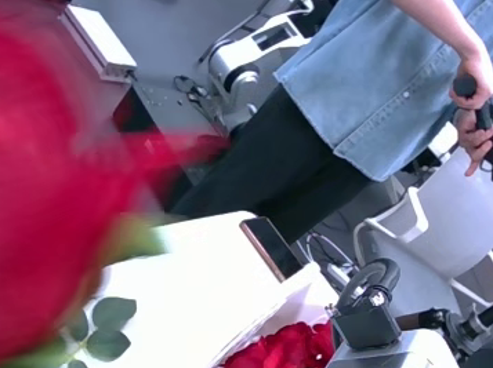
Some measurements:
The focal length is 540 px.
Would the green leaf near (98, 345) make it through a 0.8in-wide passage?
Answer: Nope.
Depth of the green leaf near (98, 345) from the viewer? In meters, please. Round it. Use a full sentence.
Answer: Measured from the camera, the green leaf near (98, 345) is 0.58m away.
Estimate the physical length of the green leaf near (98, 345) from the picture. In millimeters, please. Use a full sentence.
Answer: The estimate for the length of the green leaf near (98, 345) is 48mm.
